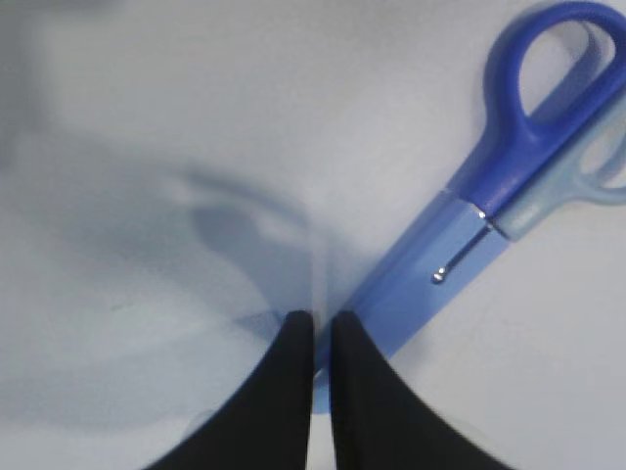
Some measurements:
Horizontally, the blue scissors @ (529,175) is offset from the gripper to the right.
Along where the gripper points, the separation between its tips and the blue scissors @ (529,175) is 0.014 metres.
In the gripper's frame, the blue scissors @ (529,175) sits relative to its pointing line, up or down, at 0.040 metres up.
